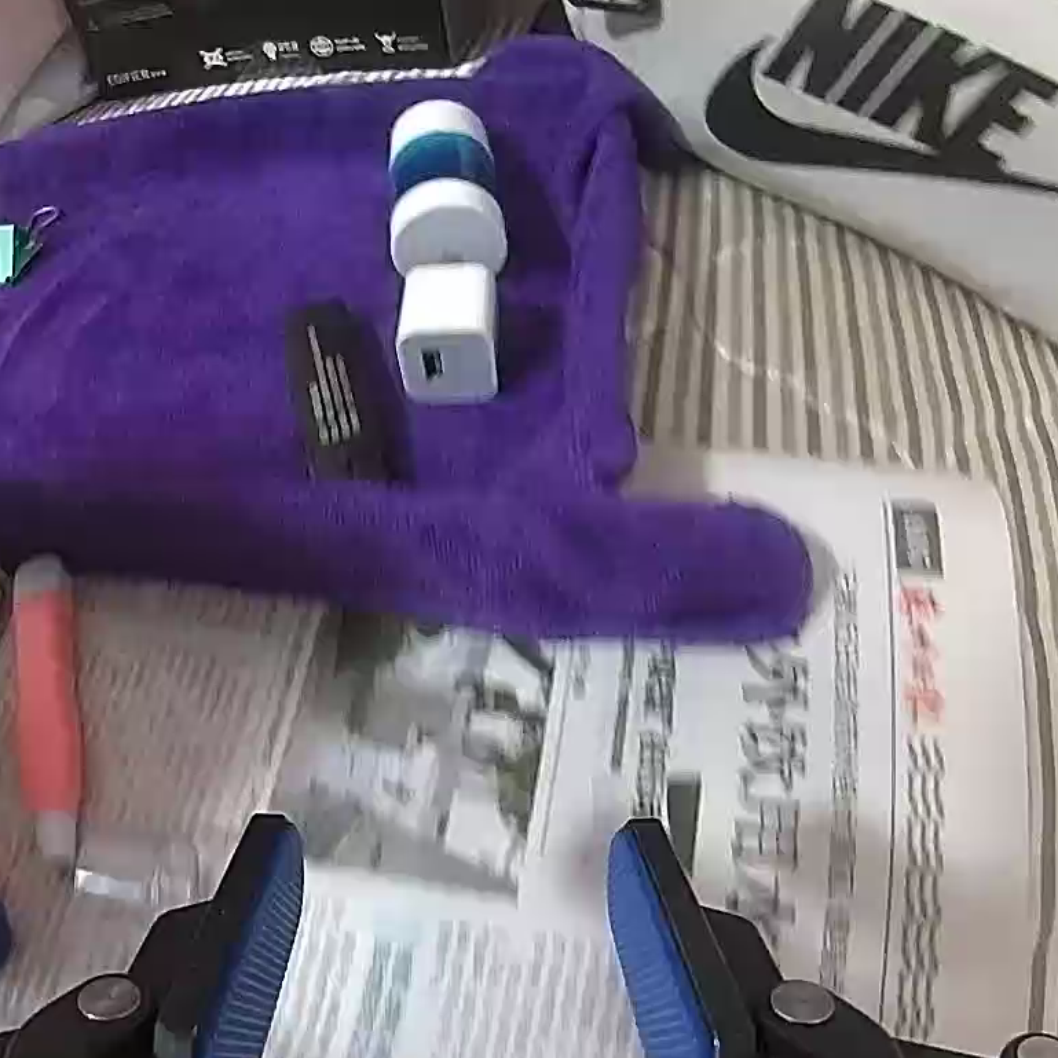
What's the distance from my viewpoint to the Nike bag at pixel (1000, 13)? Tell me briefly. The depth is 0.159 m.
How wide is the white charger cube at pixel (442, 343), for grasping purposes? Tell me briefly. Something like 0.026 m.
